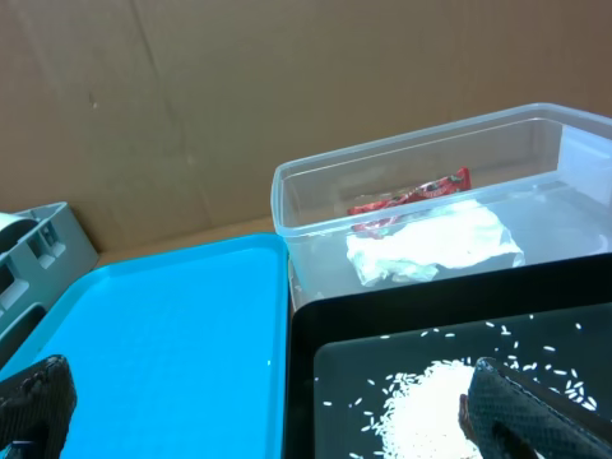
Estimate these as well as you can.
Find the difference in distance from the camera, point column 381, row 293 versus point column 393, row 400.
Answer: Approx. 0.05 meters
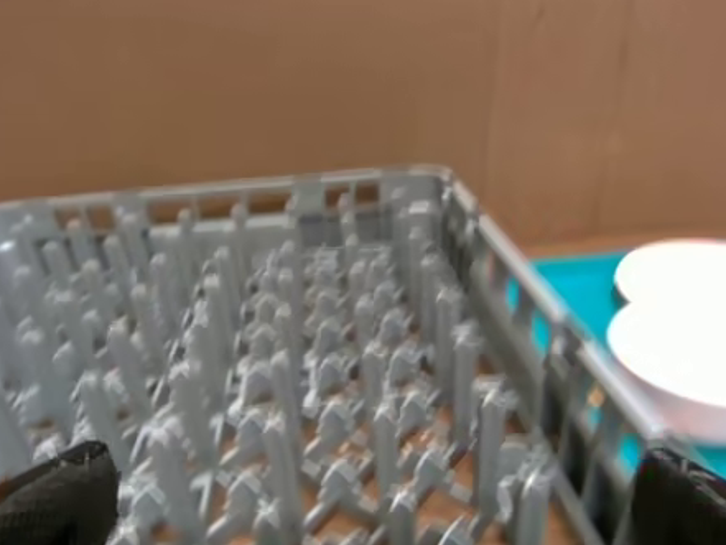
Find the difference in distance from the camera, point column 114, row 315 versus point column 430, row 471.
Answer: Approx. 0.19 meters
